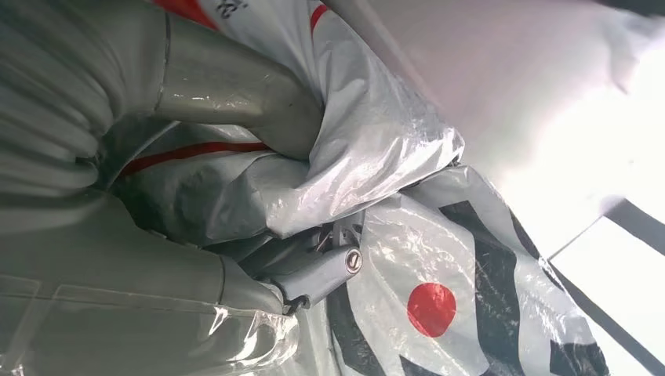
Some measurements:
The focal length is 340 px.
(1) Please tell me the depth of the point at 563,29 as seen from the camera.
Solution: 20.5 cm
